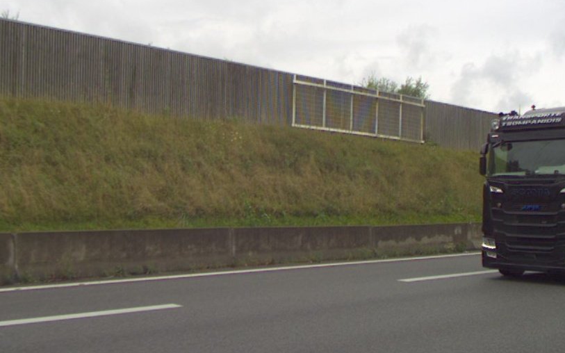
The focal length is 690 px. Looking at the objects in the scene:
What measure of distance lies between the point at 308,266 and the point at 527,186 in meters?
5.46

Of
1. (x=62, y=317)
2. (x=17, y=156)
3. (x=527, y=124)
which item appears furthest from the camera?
(x=17, y=156)

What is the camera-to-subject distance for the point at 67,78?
23.8 metres

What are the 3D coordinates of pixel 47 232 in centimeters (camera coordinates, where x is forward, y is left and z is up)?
(1375, 481, -110)

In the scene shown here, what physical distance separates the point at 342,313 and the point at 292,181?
49.8ft

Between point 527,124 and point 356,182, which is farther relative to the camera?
point 356,182

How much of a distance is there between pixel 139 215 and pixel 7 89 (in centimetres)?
704

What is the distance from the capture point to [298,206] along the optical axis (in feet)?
78.2

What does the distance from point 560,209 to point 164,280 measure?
819 centimetres

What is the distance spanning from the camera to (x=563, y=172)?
14.8 metres

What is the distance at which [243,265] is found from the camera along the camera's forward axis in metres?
17.5

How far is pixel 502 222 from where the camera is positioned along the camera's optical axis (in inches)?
608

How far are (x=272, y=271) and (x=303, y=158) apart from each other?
11.6 metres

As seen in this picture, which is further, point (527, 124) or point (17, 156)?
point (17, 156)

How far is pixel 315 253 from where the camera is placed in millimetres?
19671

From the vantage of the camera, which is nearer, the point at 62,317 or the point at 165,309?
the point at 62,317

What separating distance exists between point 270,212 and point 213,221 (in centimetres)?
268

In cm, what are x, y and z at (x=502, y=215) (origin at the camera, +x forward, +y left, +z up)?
(1568, -483, -85)

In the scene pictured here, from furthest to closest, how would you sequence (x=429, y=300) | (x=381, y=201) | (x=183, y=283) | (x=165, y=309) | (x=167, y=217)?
1. (x=381, y=201)
2. (x=167, y=217)
3. (x=183, y=283)
4. (x=429, y=300)
5. (x=165, y=309)

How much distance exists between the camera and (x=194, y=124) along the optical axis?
25656 mm

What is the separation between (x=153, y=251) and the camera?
15687 millimetres

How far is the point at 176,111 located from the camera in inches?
1067

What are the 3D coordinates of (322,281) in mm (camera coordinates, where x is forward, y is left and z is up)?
(13854, -783, -2036)
